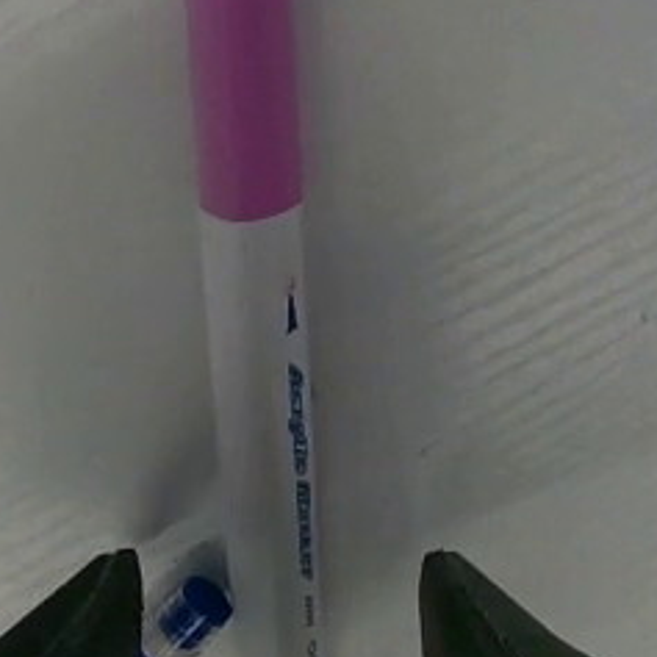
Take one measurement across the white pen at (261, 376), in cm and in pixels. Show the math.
Real size ≈ 1.2 cm
Endpoints: (215, 379), (309, 373)
Size in pixels = √((309 - 215)² + (379 - 373)²) = 94 px
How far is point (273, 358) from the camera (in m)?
0.14
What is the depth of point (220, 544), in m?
0.16
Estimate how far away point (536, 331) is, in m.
0.15
